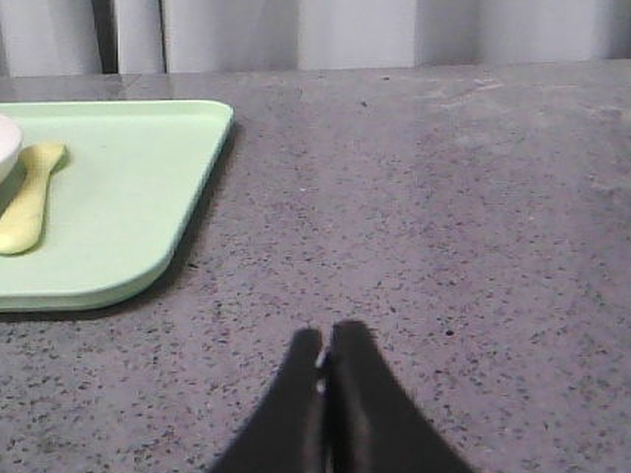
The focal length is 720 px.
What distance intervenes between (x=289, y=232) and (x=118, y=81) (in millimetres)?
349

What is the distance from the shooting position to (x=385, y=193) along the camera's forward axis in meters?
0.402

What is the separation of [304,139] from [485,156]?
0.122 meters

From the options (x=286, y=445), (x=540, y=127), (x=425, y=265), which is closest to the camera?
(x=286, y=445)

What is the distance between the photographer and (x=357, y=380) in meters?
0.094

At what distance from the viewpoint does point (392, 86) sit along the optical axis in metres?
0.592

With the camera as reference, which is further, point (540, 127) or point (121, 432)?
point (540, 127)

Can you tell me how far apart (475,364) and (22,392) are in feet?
0.530

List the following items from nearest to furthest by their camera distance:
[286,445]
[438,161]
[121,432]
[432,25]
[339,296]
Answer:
[286,445], [121,432], [339,296], [438,161], [432,25]

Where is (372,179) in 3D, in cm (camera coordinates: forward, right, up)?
(42.1, 3.3, 3.4)

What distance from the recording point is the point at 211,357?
277 mm

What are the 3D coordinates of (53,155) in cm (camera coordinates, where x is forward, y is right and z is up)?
(45.3, -16.3, 5.1)

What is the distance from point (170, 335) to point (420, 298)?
103mm

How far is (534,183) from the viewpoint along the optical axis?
40.7 cm

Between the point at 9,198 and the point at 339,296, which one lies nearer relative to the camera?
the point at 339,296

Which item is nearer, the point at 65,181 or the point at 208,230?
the point at 208,230

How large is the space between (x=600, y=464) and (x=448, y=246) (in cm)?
13.9

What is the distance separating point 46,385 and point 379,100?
36.3 cm

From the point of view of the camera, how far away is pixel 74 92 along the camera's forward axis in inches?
24.39

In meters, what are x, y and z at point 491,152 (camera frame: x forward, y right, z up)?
(0.451, 0.110, 0.053)

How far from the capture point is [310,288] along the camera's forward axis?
12.51 inches

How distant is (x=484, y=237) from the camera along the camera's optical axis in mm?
352

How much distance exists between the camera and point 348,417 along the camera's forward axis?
0.285 ft
